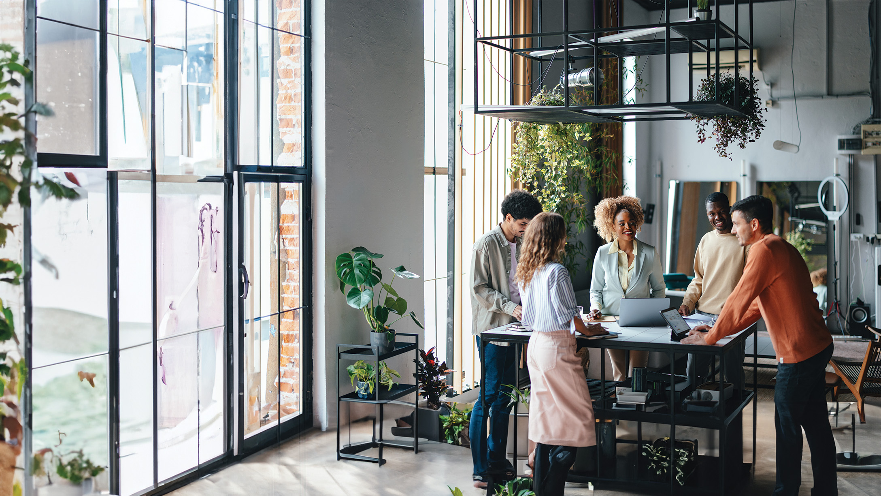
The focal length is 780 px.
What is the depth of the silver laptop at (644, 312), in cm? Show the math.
Opposite edges: (619, 307), (669, 307)
True span ≈ 27.8 cm
Apparent span = 669 - 619 = 50 px
Distance = focal length * true span / apparent span = 780 * 27.8 / 50 = 433.7 cm
